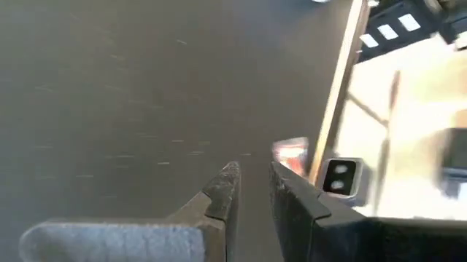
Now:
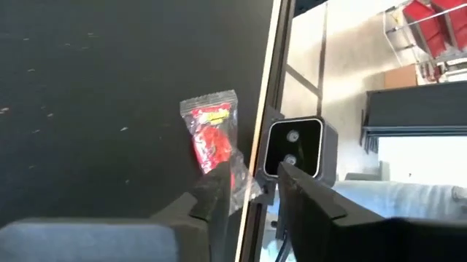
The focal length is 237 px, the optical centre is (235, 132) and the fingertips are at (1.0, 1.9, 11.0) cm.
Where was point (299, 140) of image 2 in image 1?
[347, 172]
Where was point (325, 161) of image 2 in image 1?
[359, 187]
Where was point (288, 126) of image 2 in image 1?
[339, 163]
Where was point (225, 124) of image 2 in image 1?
[298, 157]
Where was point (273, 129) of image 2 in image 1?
[329, 163]
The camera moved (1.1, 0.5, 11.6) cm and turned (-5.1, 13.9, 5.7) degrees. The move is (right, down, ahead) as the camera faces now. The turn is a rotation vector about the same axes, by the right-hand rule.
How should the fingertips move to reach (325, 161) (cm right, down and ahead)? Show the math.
Same point in image 1: (359, 187)
Lens distortion: small
With the camera's turn undone = (359, 187) rotated by (5.1, -13.9, -5.7) degrees = (295, 153)
Parallax in x = 295 - 325 = -30 px
Pixels from centre = 295 - 235 = 60 px
Depth = (focal length * move right - pixels from centre * move ahead) / parallax = (237 * 1.1 - 60 * 11.6) / (-30) = (260.7 - 696) / (-30) = -435.3 / (-30) = 14.5 cm
Right of the camera = (x - centre x) * depth / focal length = (325 - 235) * 14.5 / 237 = 5.5 cm
Down from the camera = (y - centre y) * depth / focal length = (161 - 132) * 14.5 / 237 = 1.8 cm
Offset = (right, down, depth) - fingertips = (5.5, 1.8, 14.5) - (1.0, 1.9, 11.0) = (4.5, -0.1, 3.5) cm
Between the fingers? no
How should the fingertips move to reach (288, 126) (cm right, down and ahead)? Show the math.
Same point in image 1: (339, 163)
Lens distortion: small, but the point shifts too little to triangulate reliably
Depth by eye ≈ 17.3 cm
Right of the camera = (x - centre x) * depth / focal length = (288 - 235) * 17.3 / 237 = 3.9 cm
Down from the camera = (y - centre y) * depth / focal length = (126 - 132) * 17.3 / 237 = -0.4 cm
Offset = (right, down, depth) - fingertips = (3.9, -0.4, 17.3) - (1.0, 1.9, 11.0) = (2.9, -2.3, 6.3) cm
Between the fingers? no
